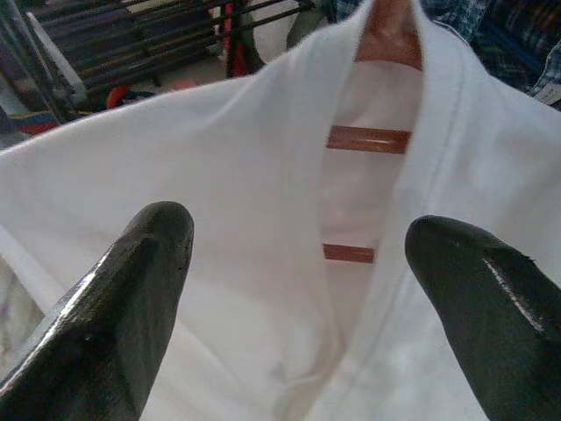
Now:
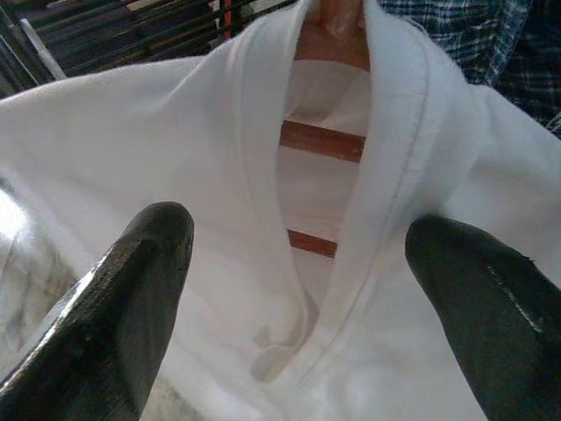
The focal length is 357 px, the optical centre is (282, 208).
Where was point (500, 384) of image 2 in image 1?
on the gripper
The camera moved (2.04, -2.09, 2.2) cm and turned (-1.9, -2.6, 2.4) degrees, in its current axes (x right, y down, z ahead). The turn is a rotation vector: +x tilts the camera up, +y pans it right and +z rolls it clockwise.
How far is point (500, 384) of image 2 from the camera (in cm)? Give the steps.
In image 1: it moves with the camera, so can't triangulate
Estimated depth ~ 6.6 cm
